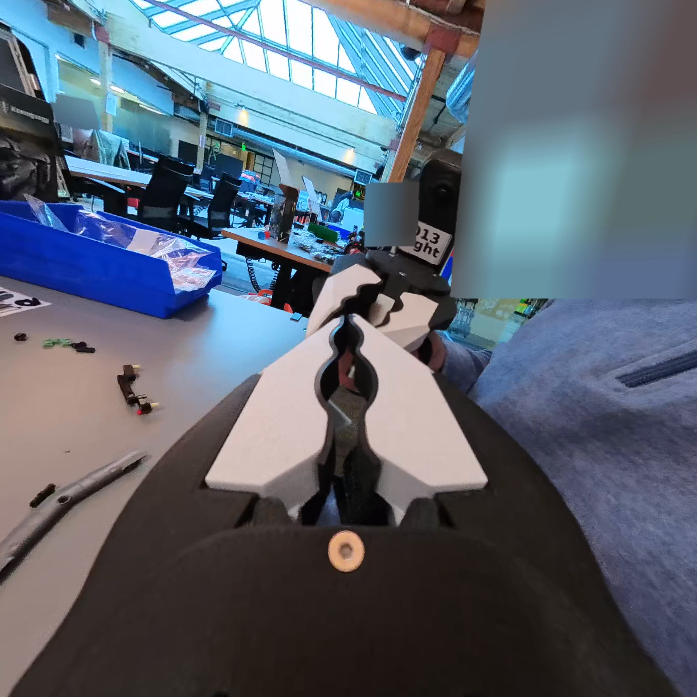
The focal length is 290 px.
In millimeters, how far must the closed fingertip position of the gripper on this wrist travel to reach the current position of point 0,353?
409

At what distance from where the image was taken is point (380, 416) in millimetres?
80

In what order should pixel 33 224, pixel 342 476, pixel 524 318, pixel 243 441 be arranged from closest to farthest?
pixel 243 441
pixel 342 476
pixel 33 224
pixel 524 318

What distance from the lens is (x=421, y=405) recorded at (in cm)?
8.3

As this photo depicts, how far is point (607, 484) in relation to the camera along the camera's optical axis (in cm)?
16.1

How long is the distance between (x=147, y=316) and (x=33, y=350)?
0.160m

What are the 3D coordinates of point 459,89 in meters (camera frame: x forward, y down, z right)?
(3.263, -2.886, 1.233)

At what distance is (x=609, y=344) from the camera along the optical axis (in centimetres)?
20.3

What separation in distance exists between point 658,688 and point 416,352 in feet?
0.714

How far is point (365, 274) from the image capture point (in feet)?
0.678

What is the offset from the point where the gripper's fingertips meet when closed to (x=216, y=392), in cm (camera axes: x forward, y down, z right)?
(21.6, 7.0, -16.6)

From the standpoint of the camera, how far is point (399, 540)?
0.051 metres

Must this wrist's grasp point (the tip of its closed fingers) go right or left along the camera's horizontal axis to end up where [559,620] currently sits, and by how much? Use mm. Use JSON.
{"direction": "right", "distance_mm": 30}

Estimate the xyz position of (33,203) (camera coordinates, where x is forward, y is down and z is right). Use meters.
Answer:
(0.454, -0.226, -0.488)

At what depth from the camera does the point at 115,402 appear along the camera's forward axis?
305 millimetres

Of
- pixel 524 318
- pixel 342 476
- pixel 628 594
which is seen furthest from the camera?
pixel 524 318

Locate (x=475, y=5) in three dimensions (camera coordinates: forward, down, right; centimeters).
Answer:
(298.9, -350.1, 129.3)

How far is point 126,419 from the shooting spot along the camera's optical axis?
29.1cm

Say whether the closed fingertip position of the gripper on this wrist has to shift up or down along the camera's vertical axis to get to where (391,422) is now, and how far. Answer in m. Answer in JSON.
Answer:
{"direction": "down", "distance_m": 0.035}

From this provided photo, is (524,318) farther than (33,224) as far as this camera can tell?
Yes

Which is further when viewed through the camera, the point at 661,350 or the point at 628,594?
the point at 661,350

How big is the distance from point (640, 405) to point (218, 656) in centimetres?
22.2

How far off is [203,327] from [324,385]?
1.567 ft

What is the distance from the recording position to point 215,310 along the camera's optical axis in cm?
58.7

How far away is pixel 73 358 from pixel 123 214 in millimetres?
2461

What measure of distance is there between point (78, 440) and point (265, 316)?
1.360 ft

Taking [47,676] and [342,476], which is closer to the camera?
[47,676]
